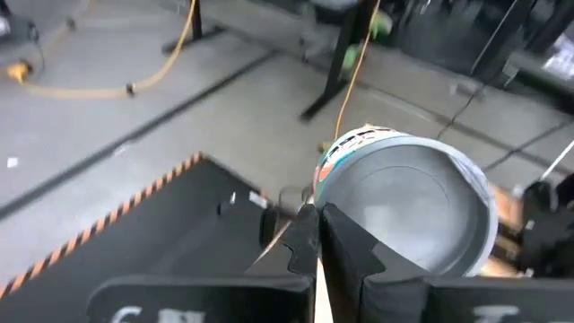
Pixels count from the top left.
Looking at pixel 253,138 and pixel 146,47, what sits nearer the lens is pixel 253,138.
Looking at pixel 80,58 and pixel 230,201, what sits nearer the lens is pixel 230,201.
Looking at pixel 545,112 and pixel 111,161, what sits nearer the lens is pixel 111,161.
A straight line from pixel 146,47 to pixel 496,266 would be 2.8 m long.
